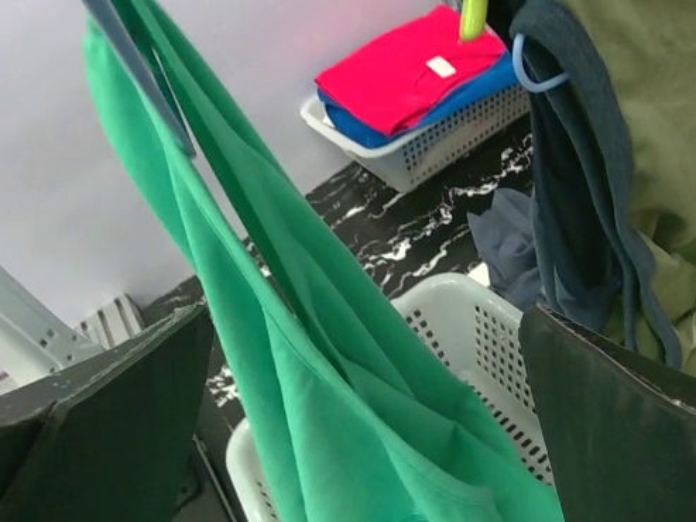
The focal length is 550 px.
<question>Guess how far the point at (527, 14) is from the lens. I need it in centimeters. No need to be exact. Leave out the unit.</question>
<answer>21</answer>
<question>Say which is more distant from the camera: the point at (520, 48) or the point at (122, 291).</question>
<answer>point at (122, 291)</answer>
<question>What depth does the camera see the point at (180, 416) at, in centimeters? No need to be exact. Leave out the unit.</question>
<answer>13</answer>
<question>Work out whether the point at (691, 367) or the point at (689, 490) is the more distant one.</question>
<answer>point at (691, 367)</answer>
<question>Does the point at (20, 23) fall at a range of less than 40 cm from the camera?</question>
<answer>nope</answer>
